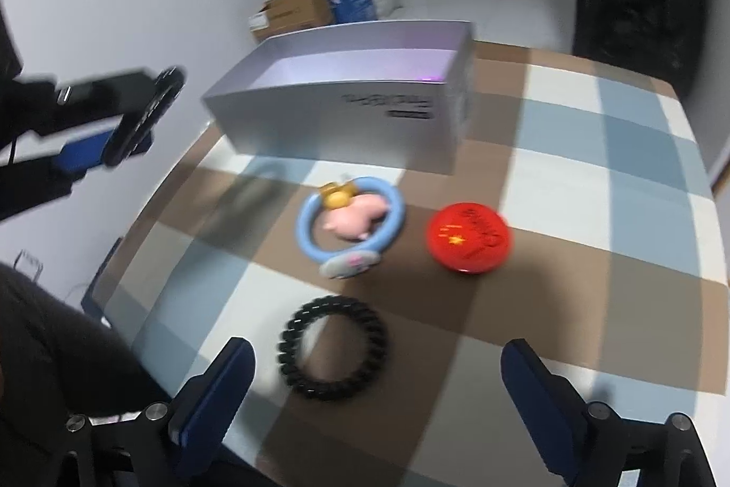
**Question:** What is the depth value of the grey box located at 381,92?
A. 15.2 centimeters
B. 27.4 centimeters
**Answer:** A. 15.2 centimeters

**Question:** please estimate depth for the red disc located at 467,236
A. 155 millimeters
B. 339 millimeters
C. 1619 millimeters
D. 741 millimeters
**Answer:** A. 155 millimeters

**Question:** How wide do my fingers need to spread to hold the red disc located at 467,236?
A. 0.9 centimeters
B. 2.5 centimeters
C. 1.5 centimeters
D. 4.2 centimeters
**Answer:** D. 4.2 centimeters

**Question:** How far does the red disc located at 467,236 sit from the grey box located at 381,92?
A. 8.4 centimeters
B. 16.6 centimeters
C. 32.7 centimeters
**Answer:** A. 8.4 centimeters

